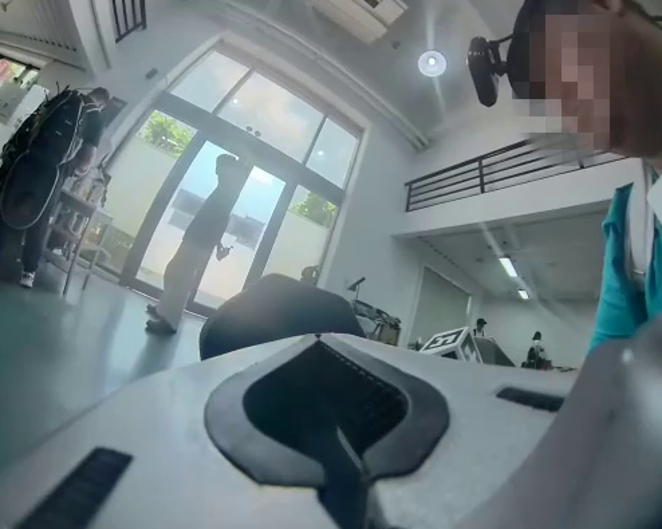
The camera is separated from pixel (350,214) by 344 cm.
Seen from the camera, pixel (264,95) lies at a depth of 281 cm.
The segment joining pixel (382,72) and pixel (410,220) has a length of 336 cm.
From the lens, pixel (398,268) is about 414 cm away.
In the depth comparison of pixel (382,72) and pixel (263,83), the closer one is pixel (263,83).
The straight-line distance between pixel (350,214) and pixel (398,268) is 159 cm.
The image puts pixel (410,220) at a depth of 370 cm.
